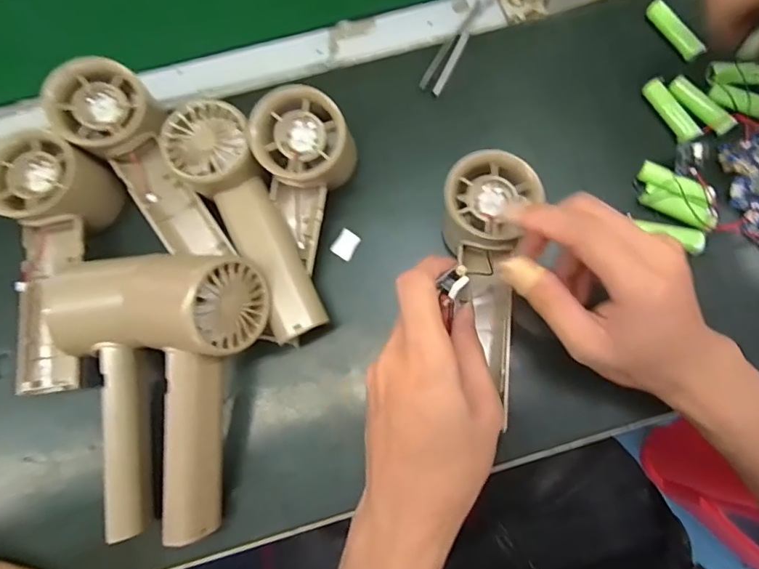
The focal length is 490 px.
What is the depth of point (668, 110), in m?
0.350
